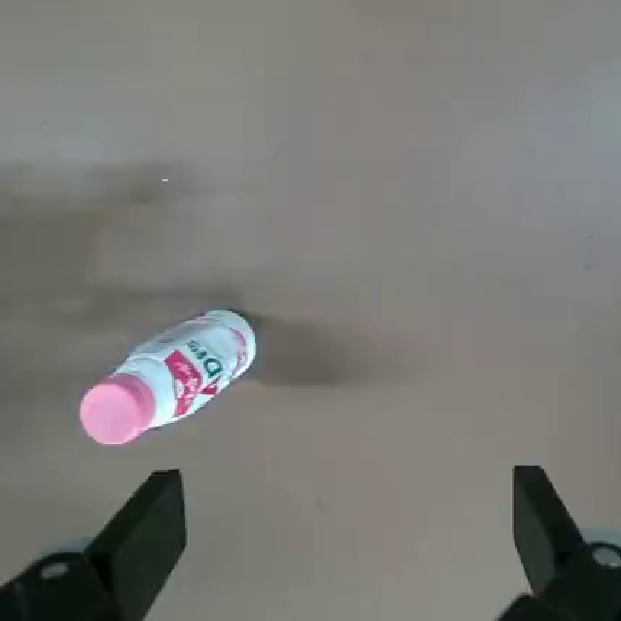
which direction does the bottle located at (174, 374) need to go to line up with the gripper, right or left as seen in the picture?
Answer:
Right
Please indicate whether the gripper jaws are to the right or left of the pink cap located at (116, 410) in the image.
Answer:
Right
